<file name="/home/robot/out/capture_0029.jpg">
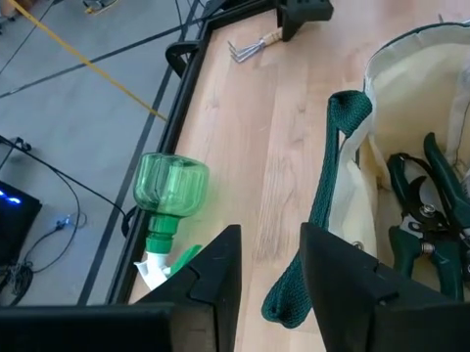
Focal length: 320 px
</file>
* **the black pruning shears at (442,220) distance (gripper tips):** 20 cm.
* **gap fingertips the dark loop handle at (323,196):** 8 cm.
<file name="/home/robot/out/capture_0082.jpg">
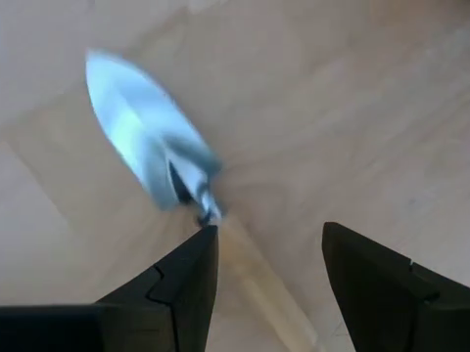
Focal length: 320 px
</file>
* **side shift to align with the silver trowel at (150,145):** 4 cm to the left.
